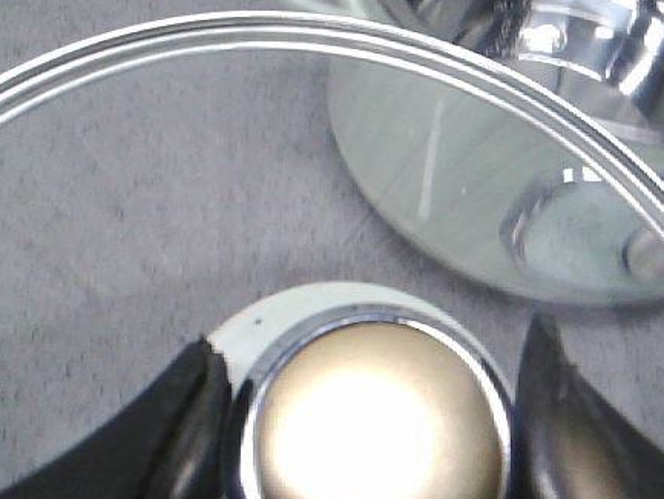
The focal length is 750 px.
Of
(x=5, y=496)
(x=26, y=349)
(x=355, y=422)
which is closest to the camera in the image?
(x=5, y=496)

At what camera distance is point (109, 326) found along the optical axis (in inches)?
13.98

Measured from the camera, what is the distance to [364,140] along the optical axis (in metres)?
0.34

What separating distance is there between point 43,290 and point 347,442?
0.963ft

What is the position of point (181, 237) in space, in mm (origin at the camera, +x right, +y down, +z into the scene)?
(-75, -6, 384)

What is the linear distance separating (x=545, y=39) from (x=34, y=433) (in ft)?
1.11

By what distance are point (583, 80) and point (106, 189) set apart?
27.2cm

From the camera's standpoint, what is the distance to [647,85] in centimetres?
41.4

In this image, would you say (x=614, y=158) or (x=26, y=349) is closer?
(x=614, y=158)

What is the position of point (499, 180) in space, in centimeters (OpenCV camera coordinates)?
(6.6, -2.7, 29.0)

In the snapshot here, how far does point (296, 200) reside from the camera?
1.311ft

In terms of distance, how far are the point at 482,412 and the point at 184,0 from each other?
434mm

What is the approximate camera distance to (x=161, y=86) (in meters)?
0.44

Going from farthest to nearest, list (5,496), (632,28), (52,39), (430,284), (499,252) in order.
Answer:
(52,39), (632,28), (430,284), (499,252), (5,496)

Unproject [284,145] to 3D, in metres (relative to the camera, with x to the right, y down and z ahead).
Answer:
(-0.026, -0.058, 0.421)

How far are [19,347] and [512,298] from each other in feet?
0.76

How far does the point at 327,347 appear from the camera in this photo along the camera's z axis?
10.9 centimetres

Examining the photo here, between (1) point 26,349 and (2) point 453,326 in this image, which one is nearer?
(2) point 453,326

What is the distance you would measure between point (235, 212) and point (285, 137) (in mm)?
58

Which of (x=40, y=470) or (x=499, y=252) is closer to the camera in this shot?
(x=40, y=470)

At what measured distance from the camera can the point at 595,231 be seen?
288mm

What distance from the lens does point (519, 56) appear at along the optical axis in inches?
17.27

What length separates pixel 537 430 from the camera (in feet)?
0.34
